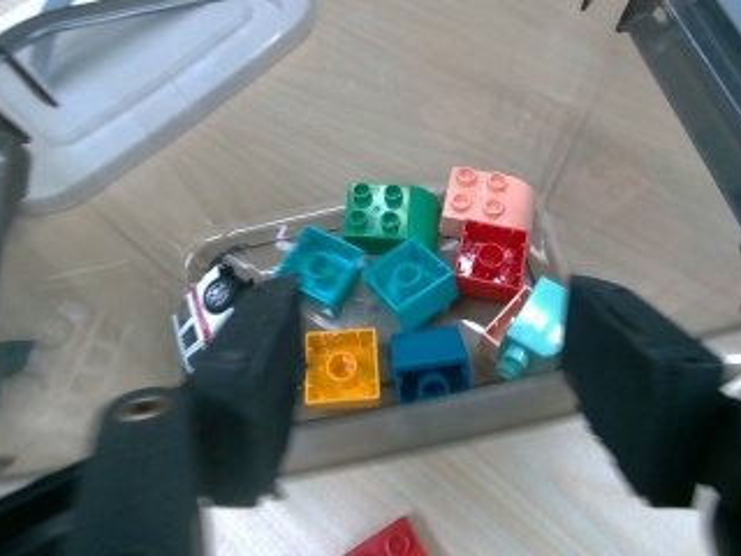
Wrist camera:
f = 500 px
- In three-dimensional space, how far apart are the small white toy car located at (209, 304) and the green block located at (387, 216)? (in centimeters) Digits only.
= 9.4
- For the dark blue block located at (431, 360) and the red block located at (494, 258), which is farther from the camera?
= red block
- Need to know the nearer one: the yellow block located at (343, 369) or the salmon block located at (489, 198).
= yellow block
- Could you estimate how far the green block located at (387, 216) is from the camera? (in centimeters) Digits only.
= 25.1
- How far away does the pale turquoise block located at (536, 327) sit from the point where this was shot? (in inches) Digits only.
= 7.6
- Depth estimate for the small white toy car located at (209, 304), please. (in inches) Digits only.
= 8.5
